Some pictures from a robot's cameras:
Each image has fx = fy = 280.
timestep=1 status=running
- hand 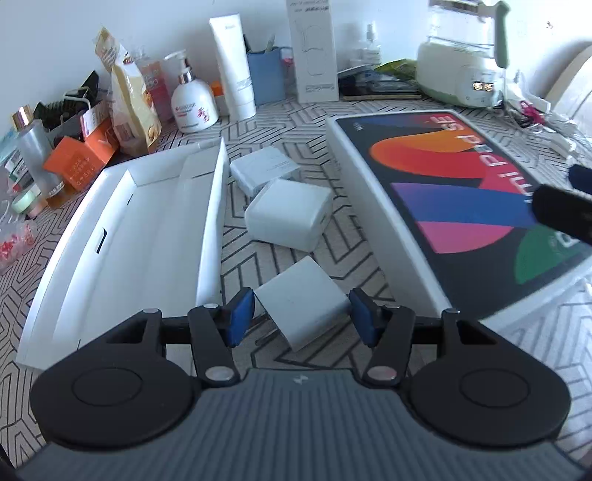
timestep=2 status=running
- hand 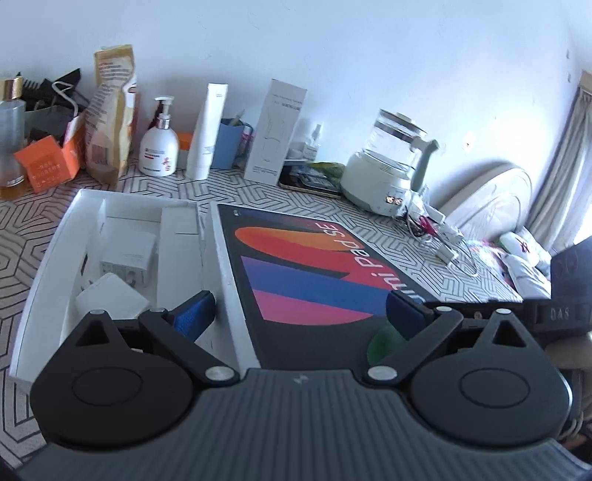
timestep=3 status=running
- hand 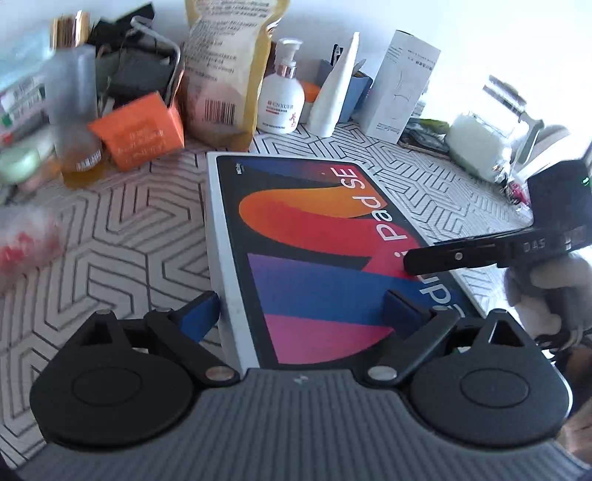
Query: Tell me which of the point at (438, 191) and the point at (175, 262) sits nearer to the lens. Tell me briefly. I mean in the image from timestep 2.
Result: It's the point at (175, 262).
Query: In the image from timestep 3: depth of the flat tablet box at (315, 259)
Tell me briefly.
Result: 16.2 cm.
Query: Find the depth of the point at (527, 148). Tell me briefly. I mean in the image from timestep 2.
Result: Looks like 124.6 cm.
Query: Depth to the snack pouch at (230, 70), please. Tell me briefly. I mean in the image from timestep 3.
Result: I'd estimate 25.0 cm.
